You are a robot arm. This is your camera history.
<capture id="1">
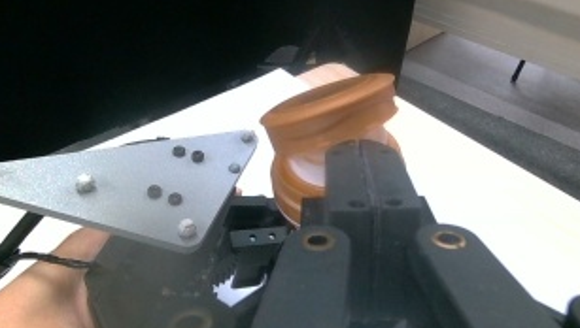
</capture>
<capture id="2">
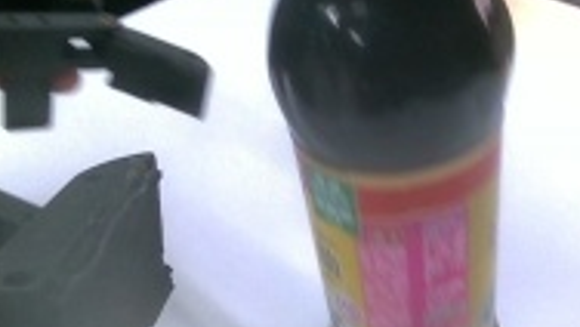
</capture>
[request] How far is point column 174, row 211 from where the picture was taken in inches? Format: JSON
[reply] {"result_in": 14.7}
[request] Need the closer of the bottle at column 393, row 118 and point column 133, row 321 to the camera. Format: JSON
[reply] {"result": "point column 133, row 321"}
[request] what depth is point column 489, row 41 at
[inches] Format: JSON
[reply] {"result_in": 6.2}
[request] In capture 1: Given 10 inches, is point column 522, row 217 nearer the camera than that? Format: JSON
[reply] {"result": false}
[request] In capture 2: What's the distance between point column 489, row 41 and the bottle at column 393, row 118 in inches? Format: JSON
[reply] {"result_in": 1.2}
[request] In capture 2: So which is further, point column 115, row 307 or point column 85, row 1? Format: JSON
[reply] {"result": "point column 85, row 1"}
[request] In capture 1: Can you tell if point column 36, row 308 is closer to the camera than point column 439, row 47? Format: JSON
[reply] {"result": true}
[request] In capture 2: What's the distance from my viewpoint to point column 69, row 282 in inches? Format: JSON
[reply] {"result_in": 2.7}
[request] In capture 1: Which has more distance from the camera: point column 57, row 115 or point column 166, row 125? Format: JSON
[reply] {"result": "point column 57, row 115"}
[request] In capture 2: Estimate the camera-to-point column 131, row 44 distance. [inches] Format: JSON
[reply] {"result_in": 9.8}
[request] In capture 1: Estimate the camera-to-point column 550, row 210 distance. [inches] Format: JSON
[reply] {"result_in": 15.8}
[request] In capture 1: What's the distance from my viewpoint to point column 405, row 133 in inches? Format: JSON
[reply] {"result_in": 20.1}
